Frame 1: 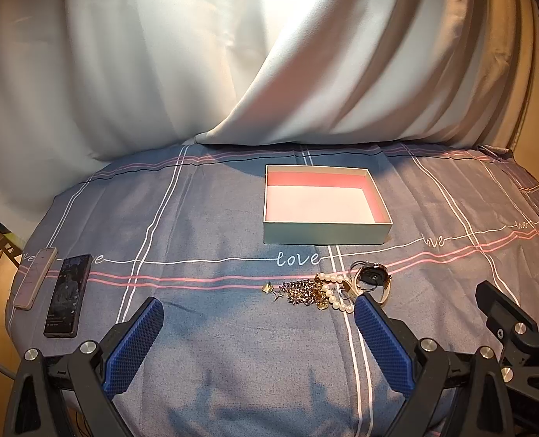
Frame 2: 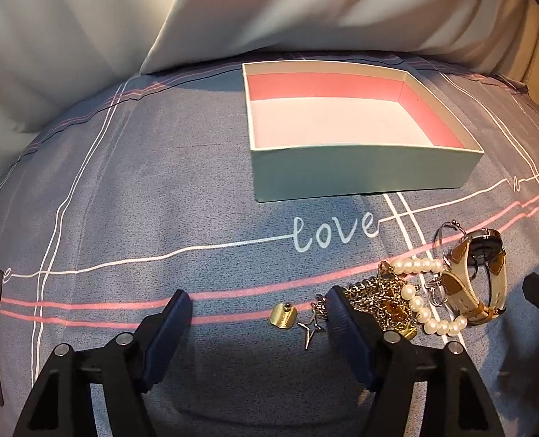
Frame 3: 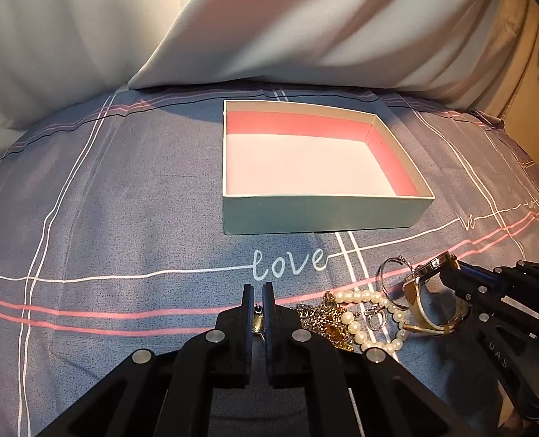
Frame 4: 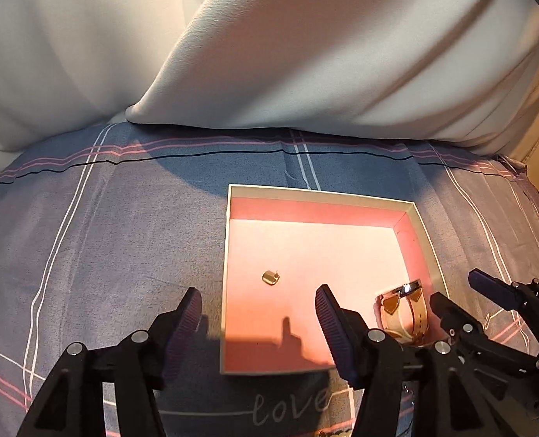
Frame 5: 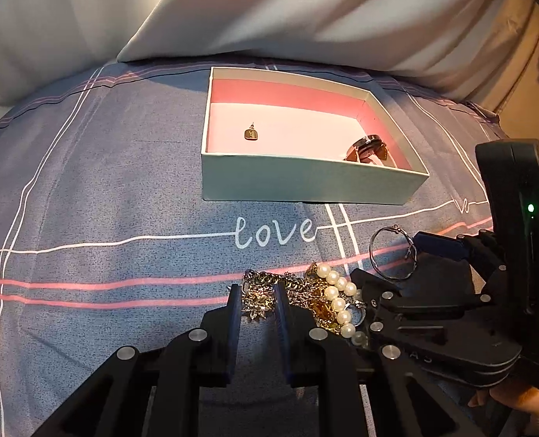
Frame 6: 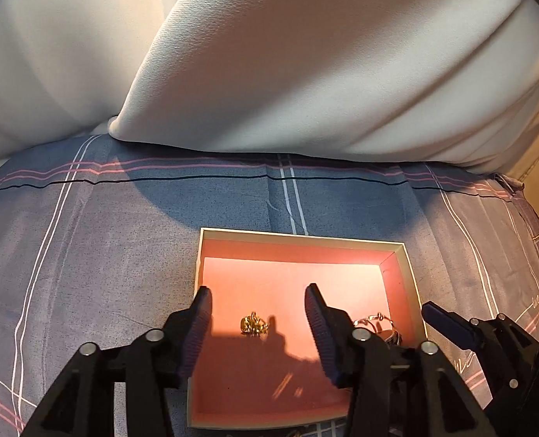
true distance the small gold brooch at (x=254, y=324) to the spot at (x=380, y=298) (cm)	13.7
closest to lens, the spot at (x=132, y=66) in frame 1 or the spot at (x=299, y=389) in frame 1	spot at (x=299, y=389) in frame 1
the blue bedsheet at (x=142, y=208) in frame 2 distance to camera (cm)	16.9
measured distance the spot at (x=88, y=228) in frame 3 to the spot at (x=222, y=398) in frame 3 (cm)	19.1
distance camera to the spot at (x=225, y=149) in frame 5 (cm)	21.3
